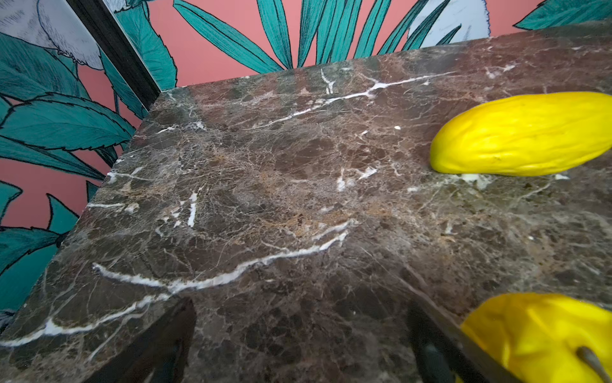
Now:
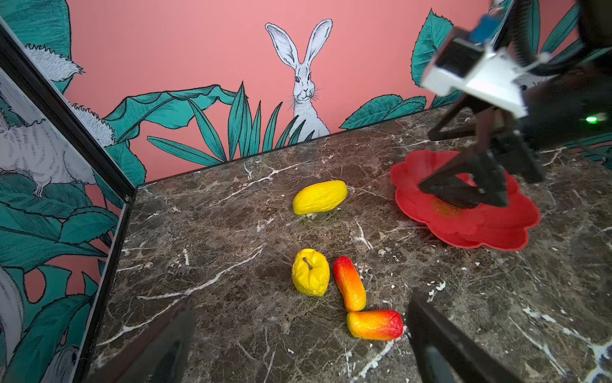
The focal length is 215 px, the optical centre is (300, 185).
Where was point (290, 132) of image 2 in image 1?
[413, 25]
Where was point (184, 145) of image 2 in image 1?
[230, 26]
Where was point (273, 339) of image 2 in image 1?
out of view
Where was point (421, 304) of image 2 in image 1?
on the gripper
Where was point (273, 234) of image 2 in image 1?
[376, 203]
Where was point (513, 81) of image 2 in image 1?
out of view
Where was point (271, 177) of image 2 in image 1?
[371, 94]
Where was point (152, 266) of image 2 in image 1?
[136, 212]
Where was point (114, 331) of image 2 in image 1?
[33, 323]
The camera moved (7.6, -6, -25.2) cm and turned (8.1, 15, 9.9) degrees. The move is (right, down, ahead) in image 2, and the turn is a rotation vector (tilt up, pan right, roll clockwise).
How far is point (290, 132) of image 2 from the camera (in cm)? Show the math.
Same point in image 1: (413, 25)
Lens distortion: small, but non-square pixels can throw off triangulation
Estimated depth ≈ 66.9 cm
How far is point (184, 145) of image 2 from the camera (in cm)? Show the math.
Same point in image 1: (230, 26)
Lens distortion: small, but non-square pixels can throw off triangulation
Estimated depth ≈ 58.0 cm
